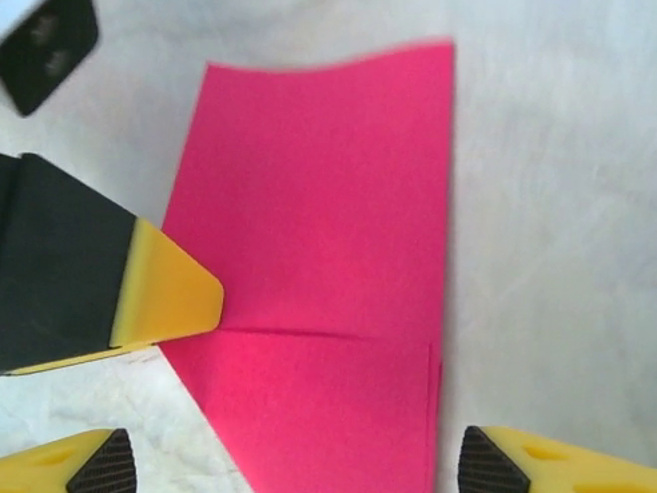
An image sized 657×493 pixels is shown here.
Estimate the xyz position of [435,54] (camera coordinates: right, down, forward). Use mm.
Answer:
(35, -63, 176)

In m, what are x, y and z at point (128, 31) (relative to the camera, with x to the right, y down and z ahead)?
(-0.109, -0.118, 0.281)

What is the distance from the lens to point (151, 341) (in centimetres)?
13.8

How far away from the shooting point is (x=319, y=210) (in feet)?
0.594

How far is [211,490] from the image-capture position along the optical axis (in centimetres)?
17.8

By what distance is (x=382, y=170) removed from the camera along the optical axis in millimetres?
175

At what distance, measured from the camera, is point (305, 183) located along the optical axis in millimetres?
187

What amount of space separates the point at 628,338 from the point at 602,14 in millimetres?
90

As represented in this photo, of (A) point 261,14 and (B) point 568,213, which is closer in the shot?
(B) point 568,213

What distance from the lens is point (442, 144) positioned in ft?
0.545

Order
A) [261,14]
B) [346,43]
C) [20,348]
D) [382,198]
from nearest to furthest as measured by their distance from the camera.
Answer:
[20,348] < [382,198] < [346,43] < [261,14]

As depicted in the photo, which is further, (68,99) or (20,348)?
(68,99)

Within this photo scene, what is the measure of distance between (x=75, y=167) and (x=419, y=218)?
0.663 ft

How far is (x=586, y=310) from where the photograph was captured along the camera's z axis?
13.5cm

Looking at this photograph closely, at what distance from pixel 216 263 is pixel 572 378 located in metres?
0.119

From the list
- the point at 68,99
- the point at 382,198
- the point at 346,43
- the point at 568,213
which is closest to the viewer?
the point at 568,213

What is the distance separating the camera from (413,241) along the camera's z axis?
16.3 centimetres

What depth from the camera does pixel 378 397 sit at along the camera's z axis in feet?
0.498

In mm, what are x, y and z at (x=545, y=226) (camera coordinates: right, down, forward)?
(58, -5, 145)

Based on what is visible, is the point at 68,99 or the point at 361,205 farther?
the point at 68,99

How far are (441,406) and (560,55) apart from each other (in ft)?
0.345

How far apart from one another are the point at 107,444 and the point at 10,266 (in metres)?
0.069
